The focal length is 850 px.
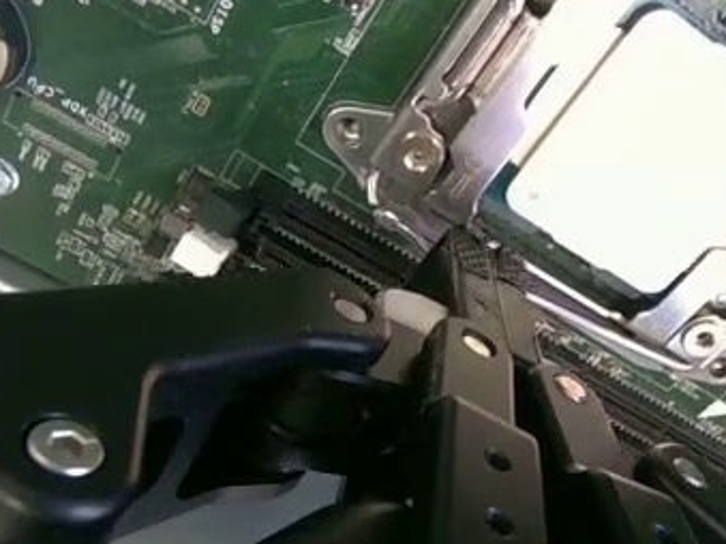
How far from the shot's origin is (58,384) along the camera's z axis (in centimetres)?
7.7

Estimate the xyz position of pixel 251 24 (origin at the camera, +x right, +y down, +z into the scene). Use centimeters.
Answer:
(-1.9, -4.2, 15.1)

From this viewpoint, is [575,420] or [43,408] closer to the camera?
[43,408]

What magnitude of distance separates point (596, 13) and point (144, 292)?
87mm

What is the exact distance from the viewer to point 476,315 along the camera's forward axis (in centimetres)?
12.9

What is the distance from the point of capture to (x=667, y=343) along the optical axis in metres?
0.170

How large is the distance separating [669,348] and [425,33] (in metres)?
0.081

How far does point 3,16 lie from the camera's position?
5.95 inches

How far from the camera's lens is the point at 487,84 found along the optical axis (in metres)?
0.146

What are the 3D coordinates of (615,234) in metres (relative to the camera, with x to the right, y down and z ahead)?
(0.047, -0.007, 0.156)

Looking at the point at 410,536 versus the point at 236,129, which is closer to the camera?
the point at 410,536

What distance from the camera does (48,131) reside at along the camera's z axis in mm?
165

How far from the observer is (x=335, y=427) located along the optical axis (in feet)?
0.354

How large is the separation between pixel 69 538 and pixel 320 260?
4.24 inches

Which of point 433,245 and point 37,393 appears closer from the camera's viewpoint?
point 37,393

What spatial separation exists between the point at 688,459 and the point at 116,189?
0.380 feet

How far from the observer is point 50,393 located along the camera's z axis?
2.98 inches

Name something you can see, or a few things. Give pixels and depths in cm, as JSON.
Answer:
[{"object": "closed cpu cover", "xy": [470, 61], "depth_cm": 14.4}]
